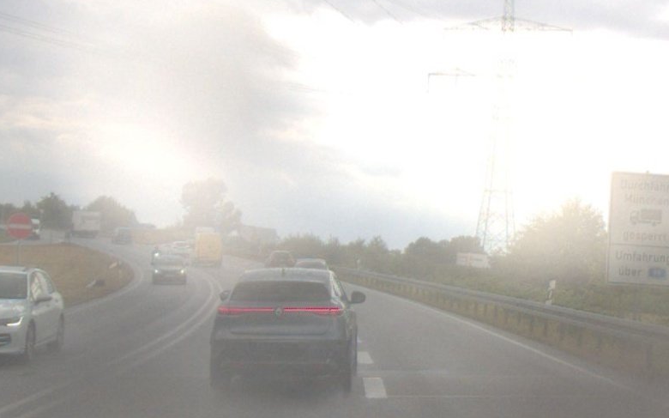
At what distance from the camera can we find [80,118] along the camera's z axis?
43.1 meters

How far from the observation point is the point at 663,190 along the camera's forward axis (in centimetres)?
2901

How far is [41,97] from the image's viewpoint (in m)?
42.9

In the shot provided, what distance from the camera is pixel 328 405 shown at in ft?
52.6

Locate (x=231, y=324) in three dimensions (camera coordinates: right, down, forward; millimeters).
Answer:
(-1185, 1274, 16205)

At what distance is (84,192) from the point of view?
4330cm

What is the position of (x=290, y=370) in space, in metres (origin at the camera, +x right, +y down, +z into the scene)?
(-0.50, 1.77, 16.03)

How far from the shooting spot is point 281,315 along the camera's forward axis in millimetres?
16128

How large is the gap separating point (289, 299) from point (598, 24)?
1490 cm

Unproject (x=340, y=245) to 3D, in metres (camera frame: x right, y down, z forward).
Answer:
(0.07, 0.40, 16.27)

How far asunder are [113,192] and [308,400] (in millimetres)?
28339

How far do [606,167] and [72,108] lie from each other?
20136 millimetres

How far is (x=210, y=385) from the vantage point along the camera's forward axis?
16117mm

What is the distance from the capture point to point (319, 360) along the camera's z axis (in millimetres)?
16131

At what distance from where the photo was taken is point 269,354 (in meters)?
16.2

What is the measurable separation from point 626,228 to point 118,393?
51.4 ft

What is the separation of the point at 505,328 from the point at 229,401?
19.9m
